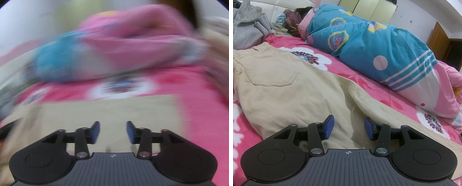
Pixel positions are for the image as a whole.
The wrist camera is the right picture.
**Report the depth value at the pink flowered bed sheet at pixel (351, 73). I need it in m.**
It's 0.442 m away.

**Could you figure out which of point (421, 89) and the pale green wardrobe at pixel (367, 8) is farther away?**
The pale green wardrobe at pixel (367, 8) is deeper.

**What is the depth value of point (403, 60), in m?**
Maybe 0.370 m.

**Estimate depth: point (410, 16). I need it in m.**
Close to 1.837 m.

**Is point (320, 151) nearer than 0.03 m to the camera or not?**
no

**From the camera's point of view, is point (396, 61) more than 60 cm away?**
no

